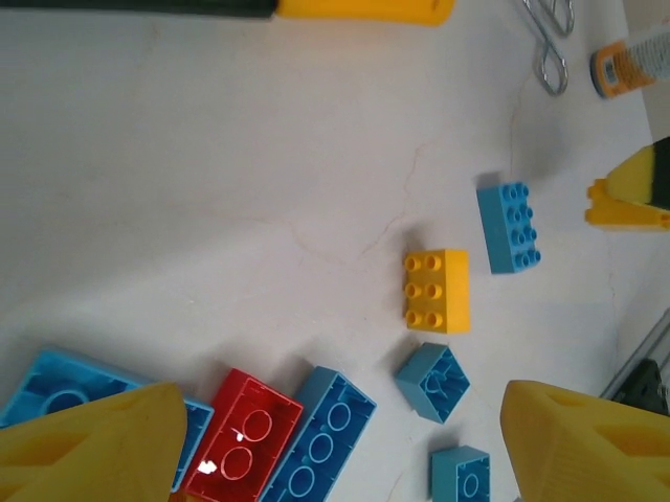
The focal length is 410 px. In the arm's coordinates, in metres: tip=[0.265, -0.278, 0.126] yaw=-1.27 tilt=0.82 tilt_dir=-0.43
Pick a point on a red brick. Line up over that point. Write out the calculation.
Red brick: at (246, 428)
Where the gripper would land: (199, 357)
Gap right in the image: about 0.014 m
Gap up in the image: about -0.028 m
Image right, in the arm's axes = (cos(yaw), sin(yaw)) = (cos(-1.27), sin(-1.27)) = (0.296, -0.955)
Image up, in the arm's axes = (-sin(yaw), cos(yaw)) = (0.955, 0.296)
Move = gap right * image right + gap up * image up = 0.014 * (0.296, -0.955) + (-0.028) * (0.955, 0.296) = (-0.023, -0.022) m
New position = tip + move = (0.265, -0.278) + (-0.023, -0.022) = (0.242, -0.300) m
Distance to move = sqrt((-0.023)^2 + (-0.022)^2) = 0.032 m
Lined up to begin with (within 0.02 m)? 0.032 >= 0.02, so no
